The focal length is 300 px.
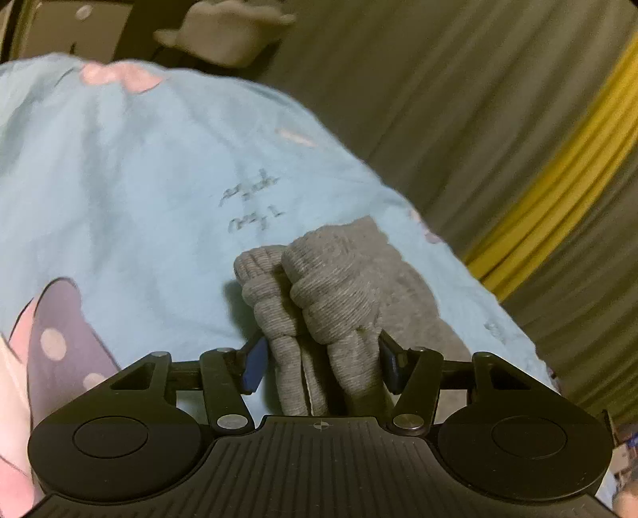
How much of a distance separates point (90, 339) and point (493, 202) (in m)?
1.213

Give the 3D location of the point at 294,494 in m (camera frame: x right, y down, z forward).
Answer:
(-0.005, 0.041, 0.041)

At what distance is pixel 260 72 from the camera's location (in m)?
1.267

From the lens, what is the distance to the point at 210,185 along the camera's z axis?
0.225m

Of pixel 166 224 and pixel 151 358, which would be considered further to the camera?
pixel 166 224

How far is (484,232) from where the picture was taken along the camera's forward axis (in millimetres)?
1052

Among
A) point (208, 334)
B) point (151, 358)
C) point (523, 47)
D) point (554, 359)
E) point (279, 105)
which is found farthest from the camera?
point (554, 359)

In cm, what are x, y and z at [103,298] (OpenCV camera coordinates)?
(-11.3, 1.7, 12.2)

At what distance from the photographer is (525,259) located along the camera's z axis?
3.223ft

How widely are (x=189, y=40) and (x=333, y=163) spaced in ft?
3.342

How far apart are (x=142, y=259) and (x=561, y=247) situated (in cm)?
133.9

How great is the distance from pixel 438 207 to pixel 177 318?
3.755 feet

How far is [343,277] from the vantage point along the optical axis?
0.141m

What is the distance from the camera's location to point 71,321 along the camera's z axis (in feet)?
0.331

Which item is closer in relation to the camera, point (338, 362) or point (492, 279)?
point (338, 362)

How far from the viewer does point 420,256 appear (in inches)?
16.60

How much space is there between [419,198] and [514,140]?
1.551 ft

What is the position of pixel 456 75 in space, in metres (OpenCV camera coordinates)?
(0.515, -0.739, 0.904)

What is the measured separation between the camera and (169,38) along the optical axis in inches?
32.09

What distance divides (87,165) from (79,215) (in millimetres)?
48

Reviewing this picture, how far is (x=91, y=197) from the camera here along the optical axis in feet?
0.473

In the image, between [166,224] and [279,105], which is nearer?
[166,224]

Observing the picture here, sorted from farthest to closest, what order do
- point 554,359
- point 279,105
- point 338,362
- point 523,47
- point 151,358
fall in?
point 554,359 → point 523,47 → point 279,105 → point 338,362 → point 151,358
